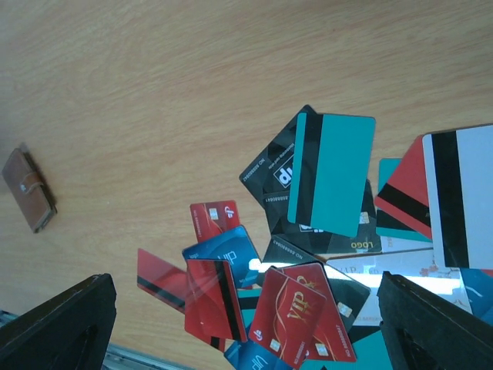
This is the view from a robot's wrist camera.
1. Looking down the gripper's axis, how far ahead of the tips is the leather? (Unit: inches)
11.9 inches
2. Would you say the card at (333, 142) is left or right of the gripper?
right
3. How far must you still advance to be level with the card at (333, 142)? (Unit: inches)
5.3 inches
